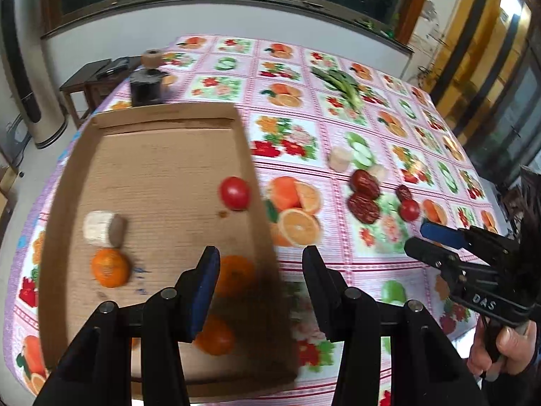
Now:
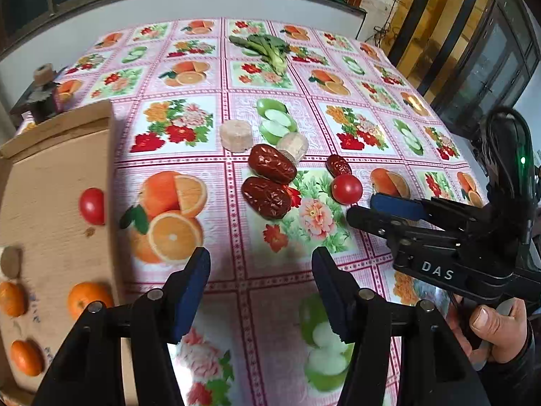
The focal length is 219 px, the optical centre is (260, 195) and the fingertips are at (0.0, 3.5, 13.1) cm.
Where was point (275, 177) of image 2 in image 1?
[368, 195]
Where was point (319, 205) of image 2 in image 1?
[392, 219]
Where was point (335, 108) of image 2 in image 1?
[398, 148]
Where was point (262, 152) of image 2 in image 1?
[362, 176]
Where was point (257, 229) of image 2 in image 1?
[356, 230]
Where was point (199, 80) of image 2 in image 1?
[297, 105]
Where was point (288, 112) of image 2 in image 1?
[367, 146]
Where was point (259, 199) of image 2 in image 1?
[361, 209]
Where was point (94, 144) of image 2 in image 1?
[215, 139]
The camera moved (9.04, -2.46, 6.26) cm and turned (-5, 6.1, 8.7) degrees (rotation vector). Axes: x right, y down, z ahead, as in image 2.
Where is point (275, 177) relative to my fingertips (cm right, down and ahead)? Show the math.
In image 1: (368, 195)
Lens distortion: too large to triangulate
Depth by eye ≈ 19.7 cm
Right of the camera = (x - centre x) × depth / focal length = (275 - 260) × 19.7 / 219 = 1.3 cm
Down from the camera = (y - centre y) × depth / focal length = (177 - 195) × 19.7 / 219 = -1.6 cm
From the fingertips = (right, down, depth) - fingertips = (1.3, -1.6, 19.7) - (0.0, 3.5, 13.1) = (1.3, -5.1, 6.6) cm
Would the fingertips close on that exact spot? no
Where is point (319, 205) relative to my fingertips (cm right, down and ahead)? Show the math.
In image 1: (392, 219)
Lens distortion: too large to triangulate
Depth by eye ≈ 20.5 cm
Right of the camera ≈ 5.7 cm
Down from the camera ≈ 1.0 cm
From the fingertips = (right, down, depth) - fingertips = (5.7, 1.0, 20.5) - (0.0, 3.5, 13.1) = (5.7, -2.5, 7.4) cm
Would the fingertips close on that exact spot? no
